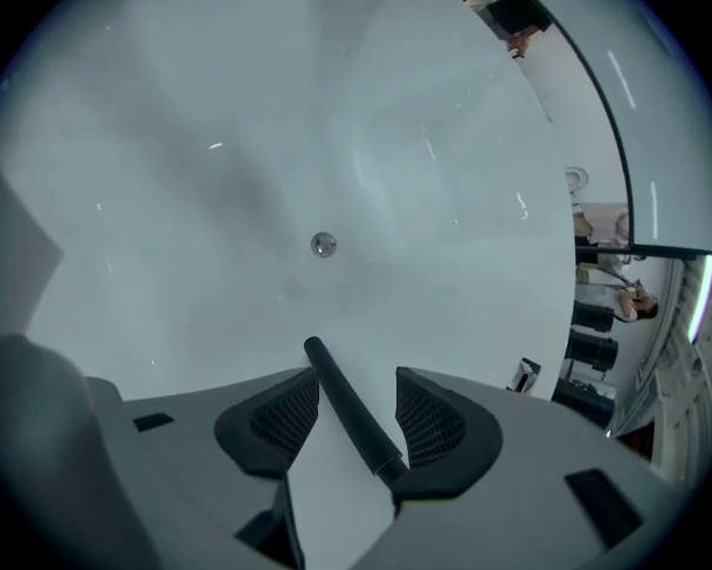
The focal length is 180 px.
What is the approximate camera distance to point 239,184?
39.0 centimetres

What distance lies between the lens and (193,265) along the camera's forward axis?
14.91 inches

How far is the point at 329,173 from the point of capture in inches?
18.15

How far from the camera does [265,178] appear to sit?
41.0 centimetres

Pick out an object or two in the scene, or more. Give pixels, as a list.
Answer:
- round metal drain [324,245]
- dark fitting [353,403]
